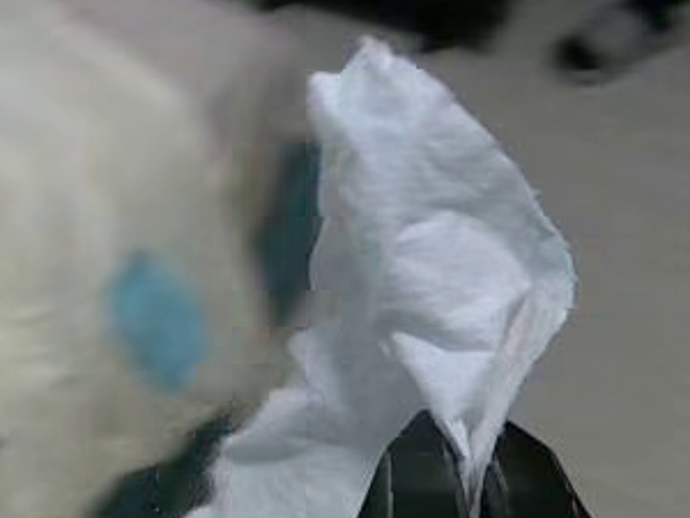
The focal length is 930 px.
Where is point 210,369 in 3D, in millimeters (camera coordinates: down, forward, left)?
(79, 665, 94)

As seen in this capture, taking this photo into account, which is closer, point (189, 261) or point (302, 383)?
point (302, 383)

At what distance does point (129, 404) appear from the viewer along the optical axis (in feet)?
1.92

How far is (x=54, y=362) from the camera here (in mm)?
546

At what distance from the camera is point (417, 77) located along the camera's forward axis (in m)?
0.12

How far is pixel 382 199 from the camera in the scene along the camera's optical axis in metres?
0.11

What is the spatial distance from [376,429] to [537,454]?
30mm

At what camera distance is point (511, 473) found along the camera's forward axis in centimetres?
8.6

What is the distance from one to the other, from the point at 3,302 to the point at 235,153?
13.64 inches

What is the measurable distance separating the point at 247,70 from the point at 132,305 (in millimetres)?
326

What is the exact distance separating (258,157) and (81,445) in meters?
0.41

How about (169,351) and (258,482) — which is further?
(169,351)

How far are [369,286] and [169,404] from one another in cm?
53.2

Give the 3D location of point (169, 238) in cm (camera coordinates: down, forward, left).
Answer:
(-1.3, 64.5, 11.8)

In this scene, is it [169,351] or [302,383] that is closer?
[302,383]

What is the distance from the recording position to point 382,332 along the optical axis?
0.357 ft

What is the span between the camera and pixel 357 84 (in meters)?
0.12

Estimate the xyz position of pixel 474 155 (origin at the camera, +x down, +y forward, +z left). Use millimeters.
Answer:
(-12, 110, -15)

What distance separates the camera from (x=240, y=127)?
0.85 meters

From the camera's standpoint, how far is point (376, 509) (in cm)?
8.4

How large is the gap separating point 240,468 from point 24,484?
1.394 feet
